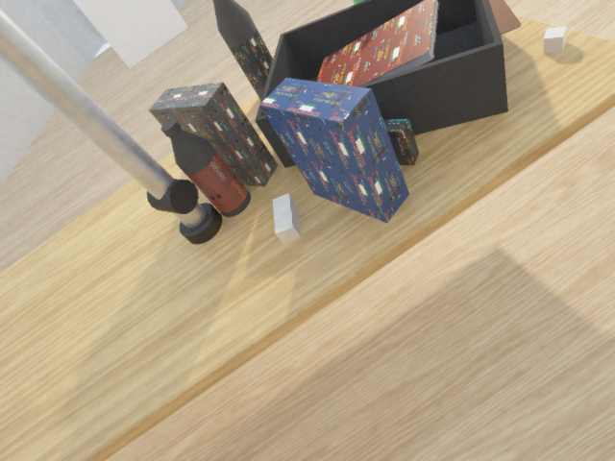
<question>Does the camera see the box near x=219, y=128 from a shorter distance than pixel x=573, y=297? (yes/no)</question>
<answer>Yes.</answer>
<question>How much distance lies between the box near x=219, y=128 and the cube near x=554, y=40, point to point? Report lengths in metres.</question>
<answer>I'd say 0.572 meters.</answer>
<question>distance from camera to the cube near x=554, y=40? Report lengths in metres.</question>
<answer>Roughly 0.665 meters from the viewpoint.</answer>
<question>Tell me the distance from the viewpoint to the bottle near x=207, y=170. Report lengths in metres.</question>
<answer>Estimated at 0.695 meters.</answer>
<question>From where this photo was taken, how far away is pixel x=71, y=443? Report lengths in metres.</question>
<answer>Its depth is about 0.618 meters.</answer>
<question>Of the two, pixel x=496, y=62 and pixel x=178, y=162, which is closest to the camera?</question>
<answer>Pixel x=496, y=62 is the nearer one.</answer>
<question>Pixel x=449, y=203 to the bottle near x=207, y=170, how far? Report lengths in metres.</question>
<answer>0.398 meters</answer>
